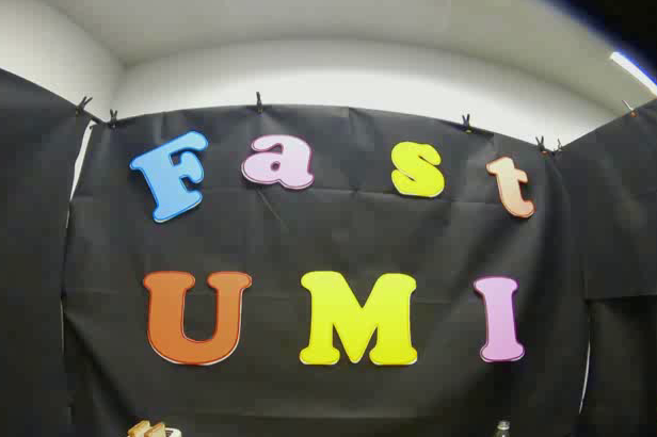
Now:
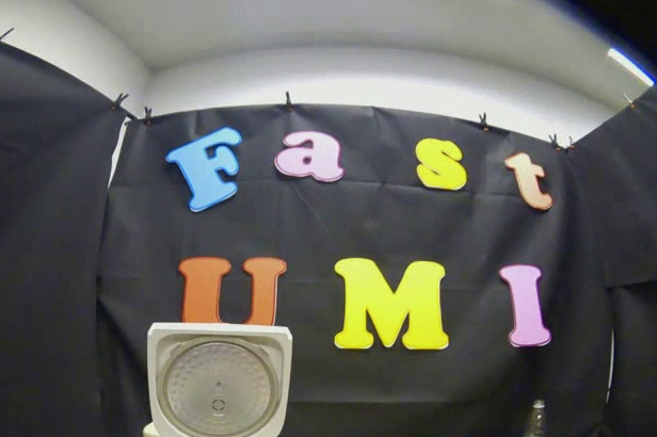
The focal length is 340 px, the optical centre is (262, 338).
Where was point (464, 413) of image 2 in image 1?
[431, 427]
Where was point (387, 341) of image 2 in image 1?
[354, 357]
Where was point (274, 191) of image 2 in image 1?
[241, 199]
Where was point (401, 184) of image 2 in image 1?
[374, 192]
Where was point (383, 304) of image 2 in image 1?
[350, 318]
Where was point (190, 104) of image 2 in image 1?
[157, 106]
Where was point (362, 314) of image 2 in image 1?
[328, 329]
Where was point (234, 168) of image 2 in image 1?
[199, 176]
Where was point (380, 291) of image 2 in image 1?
[347, 305]
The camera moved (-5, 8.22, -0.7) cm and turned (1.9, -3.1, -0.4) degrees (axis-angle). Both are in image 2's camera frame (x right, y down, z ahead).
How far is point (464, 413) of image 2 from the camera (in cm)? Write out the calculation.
Same point in image 1: (431, 427)
Lens distortion: too large to triangulate
Depth ≈ 84.5 cm
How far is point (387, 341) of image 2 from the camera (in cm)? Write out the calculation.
Same point in image 1: (354, 357)
Lens distortion: too large to triangulate
Depth ≈ 91.5 cm
